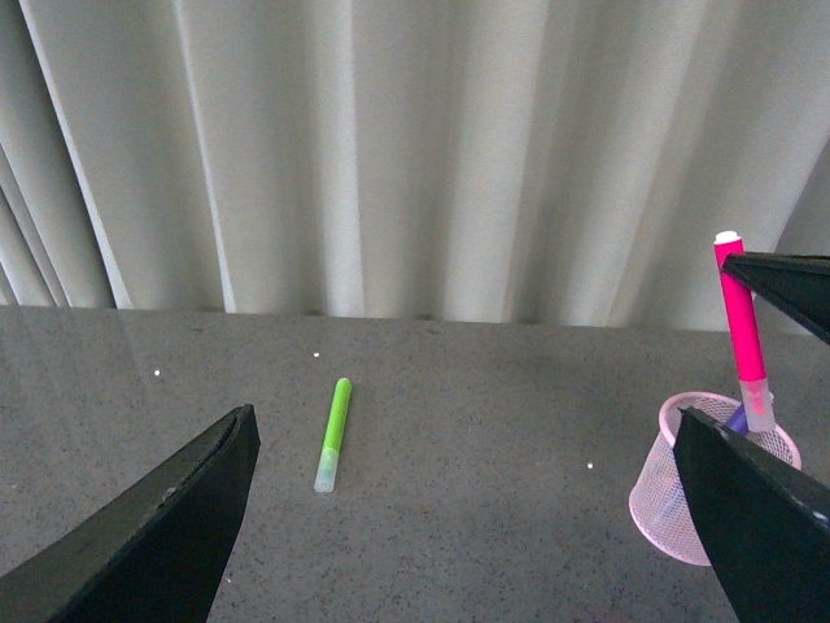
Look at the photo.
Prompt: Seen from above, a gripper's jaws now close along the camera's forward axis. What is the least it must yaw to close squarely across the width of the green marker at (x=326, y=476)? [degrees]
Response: About 89°

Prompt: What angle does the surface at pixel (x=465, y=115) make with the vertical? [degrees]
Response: About 4°

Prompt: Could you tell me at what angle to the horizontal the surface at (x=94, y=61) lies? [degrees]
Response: About 86°

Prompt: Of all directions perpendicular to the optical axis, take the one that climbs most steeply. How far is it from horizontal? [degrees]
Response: About 59°

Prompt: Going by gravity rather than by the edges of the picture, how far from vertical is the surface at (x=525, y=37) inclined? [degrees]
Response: About 4°

